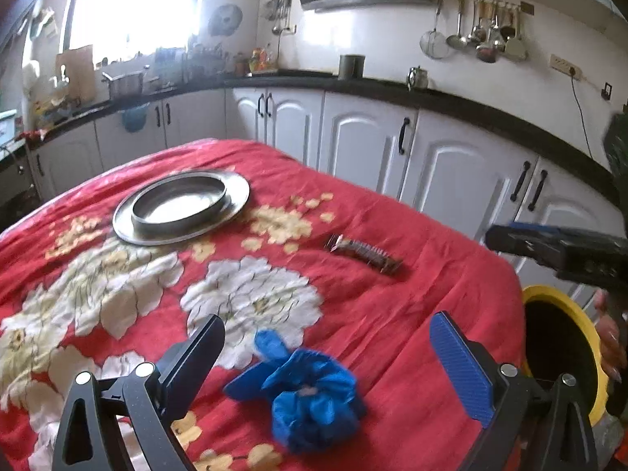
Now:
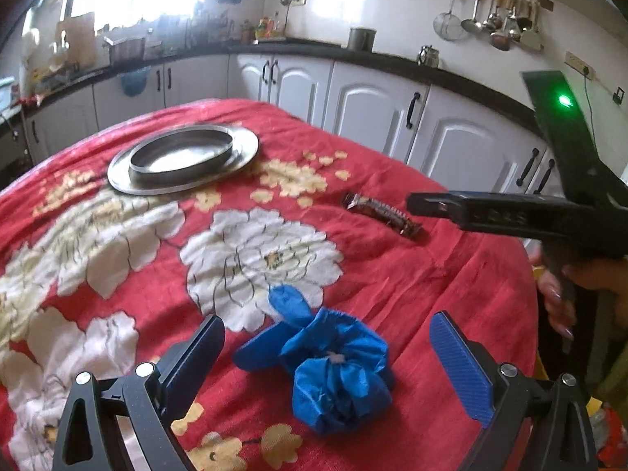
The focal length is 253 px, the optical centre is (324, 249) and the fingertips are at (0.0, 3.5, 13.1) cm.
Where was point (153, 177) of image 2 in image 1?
[153, 227]
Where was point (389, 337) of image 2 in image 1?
[362, 371]
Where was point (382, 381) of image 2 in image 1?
[351, 410]
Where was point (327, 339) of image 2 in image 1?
[301, 375]
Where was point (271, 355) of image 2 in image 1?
[255, 388]
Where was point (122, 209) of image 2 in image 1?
[128, 259]
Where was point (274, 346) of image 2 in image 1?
[257, 381]
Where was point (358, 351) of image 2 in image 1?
[328, 385]
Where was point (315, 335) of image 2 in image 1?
[290, 372]
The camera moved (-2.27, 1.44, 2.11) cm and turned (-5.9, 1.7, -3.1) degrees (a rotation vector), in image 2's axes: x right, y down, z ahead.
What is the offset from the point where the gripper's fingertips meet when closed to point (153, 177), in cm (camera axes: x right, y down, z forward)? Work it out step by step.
Same point in image 1: (153, 227)
Lens distortion: too large to triangulate
Depth by eye ≈ 20.4 cm
Right of the camera ≈ -17.2 cm
Down from the camera ≈ -7.2 cm
Offset = (right, down, depth) - fingertips = (-17.2, -7.2, 20.4) - (0.0, 3.5, 13.1) = (-17.2, -10.7, 7.3) cm
Between the fingers? no
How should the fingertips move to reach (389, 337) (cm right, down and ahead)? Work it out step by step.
Same point in image 1: (362, 371)
Lens distortion: small
With the camera's turn undone = (362, 371) rotated by (5.9, -1.7, 3.1) degrees = (347, 342)
Parallax in x = 347 - 389 = -42 px
Pixels from centre = 347 - 324 = 23 px
Depth = (focal length * move right - pixels from centre * move ahead) / parallax = (253 * (-2.27) - 23 * 2.11) / (-42) = (-574.31 - 48.53) / (-42) = -622.84 / (-42) = 14.8 cm
Right of the camera ≈ 4.1 cm
Down from the camera ≈ 5.5 cm
Offset = (right, down, depth) - fingertips = (4.1, 5.5, 14.8) - (0.0, 3.5, 13.1) = (4.1, 2.0, 1.7) cm
Between the fingers? no
